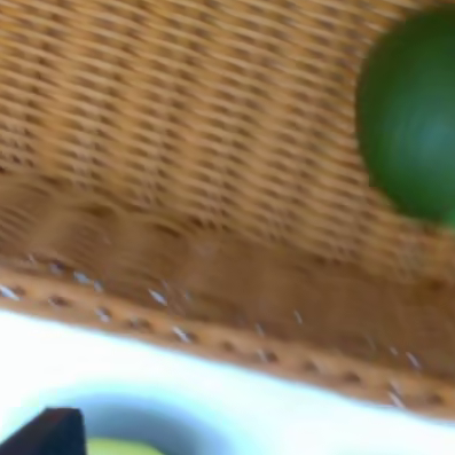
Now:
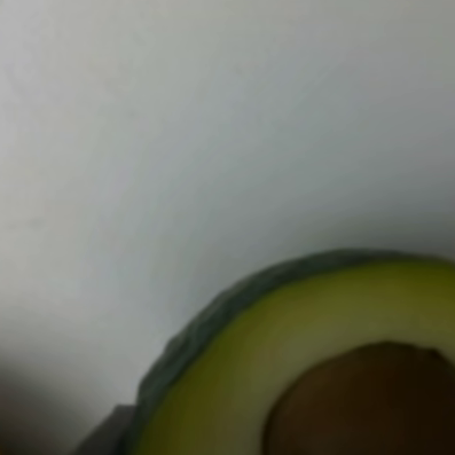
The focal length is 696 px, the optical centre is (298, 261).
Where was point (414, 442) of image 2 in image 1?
out of view
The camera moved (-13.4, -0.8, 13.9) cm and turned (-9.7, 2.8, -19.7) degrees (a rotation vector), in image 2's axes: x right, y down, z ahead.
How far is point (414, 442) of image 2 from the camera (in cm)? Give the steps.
In image 1: out of view, so can't triangulate
Depth by eye ≈ 9.2 cm
